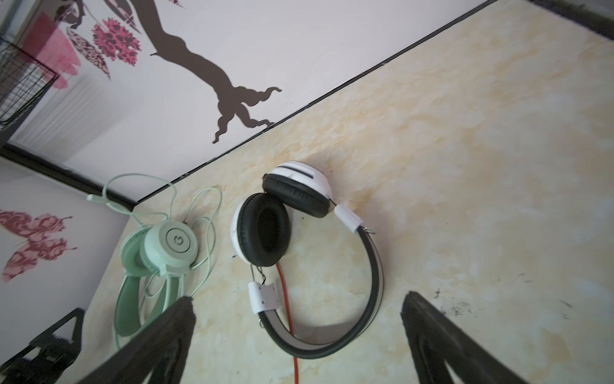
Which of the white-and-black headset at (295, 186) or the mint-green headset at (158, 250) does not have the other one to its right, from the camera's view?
The white-and-black headset
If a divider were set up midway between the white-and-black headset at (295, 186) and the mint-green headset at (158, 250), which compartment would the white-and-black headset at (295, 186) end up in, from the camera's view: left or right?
Right
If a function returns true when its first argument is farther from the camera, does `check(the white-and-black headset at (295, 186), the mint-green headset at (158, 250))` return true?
No
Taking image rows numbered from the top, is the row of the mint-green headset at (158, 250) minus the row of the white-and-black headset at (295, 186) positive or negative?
Positive
